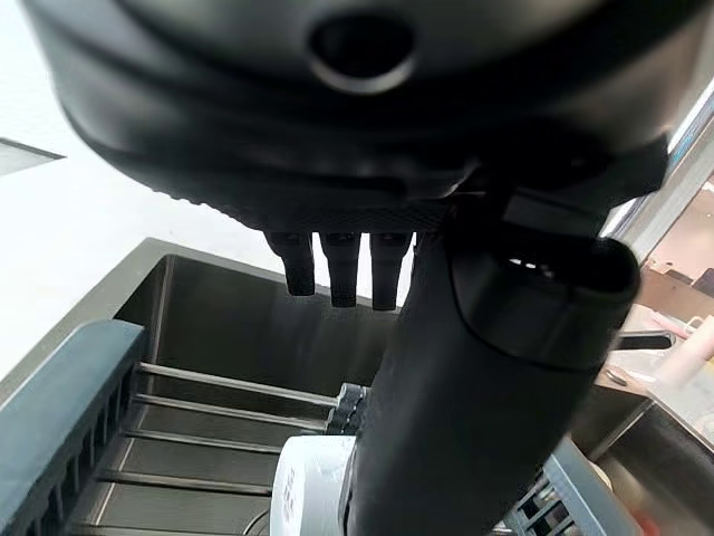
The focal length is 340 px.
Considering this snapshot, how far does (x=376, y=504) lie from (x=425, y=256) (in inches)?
2.97

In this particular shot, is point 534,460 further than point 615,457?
No

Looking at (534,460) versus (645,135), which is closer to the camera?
(645,135)

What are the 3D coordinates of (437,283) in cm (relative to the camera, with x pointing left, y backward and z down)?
(-1.4, -7.2, 0.0)

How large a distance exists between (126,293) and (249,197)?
0.835 ft

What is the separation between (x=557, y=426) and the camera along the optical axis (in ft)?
0.234

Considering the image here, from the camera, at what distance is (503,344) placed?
0.064 meters

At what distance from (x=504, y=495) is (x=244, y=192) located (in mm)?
89

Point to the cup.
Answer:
(314, 496)

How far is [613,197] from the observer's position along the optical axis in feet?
0.201

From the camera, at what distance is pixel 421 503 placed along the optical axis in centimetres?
8.9

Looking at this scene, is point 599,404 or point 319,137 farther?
point 599,404

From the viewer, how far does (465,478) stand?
0.081 metres

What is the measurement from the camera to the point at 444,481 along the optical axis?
83mm

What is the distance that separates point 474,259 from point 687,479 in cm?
65.1

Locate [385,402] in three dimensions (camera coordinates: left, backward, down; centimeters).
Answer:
(-0.3, -9.0, 3.2)

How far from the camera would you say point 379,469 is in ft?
0.311

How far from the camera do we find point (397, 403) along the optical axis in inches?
3.34
